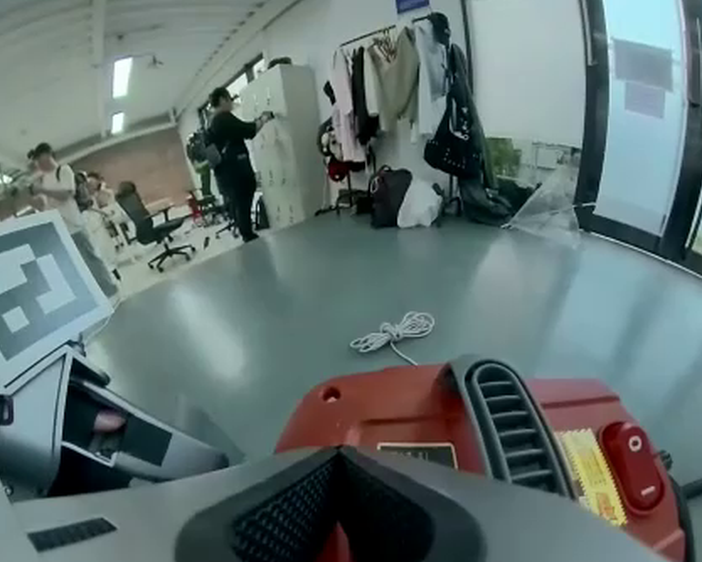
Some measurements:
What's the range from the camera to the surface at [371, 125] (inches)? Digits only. 75.2
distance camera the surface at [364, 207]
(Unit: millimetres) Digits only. 2347
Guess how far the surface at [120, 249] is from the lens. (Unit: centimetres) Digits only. 341.6
